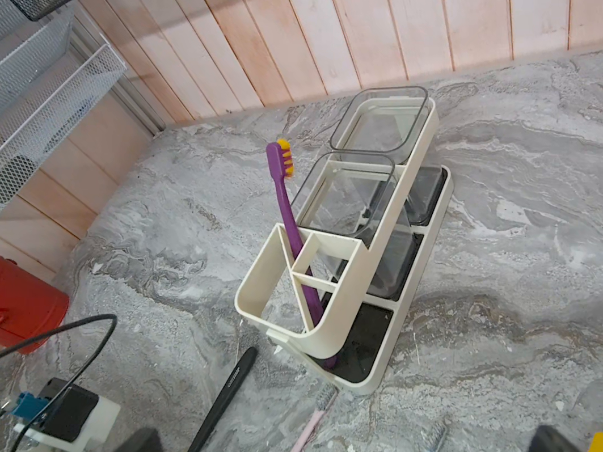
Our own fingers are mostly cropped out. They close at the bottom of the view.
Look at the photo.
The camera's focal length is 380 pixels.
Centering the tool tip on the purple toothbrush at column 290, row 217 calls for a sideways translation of 1.8 inches to the left.
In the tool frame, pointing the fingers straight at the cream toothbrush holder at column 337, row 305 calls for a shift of 0.3 inches to the left and 2.5 inches down.
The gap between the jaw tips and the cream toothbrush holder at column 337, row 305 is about 6.2 inches.
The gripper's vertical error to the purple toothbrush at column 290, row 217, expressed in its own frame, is 1.2 inches down.
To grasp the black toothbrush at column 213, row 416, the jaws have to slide left.
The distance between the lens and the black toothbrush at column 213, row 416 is 14.5 inches.
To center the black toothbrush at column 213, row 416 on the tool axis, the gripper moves 5.2 inches to the left and 8.8 inches down.
